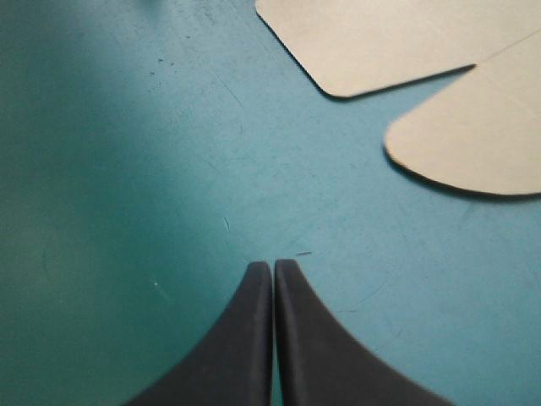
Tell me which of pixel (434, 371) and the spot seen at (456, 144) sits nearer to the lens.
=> Pixel (434, 371).
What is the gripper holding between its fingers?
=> nothing
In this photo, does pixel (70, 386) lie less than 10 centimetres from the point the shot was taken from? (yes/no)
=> No.
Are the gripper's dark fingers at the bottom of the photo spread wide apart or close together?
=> close together
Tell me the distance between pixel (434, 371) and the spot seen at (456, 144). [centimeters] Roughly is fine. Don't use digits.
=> Fourteen centimetres.
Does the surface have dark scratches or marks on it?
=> yes
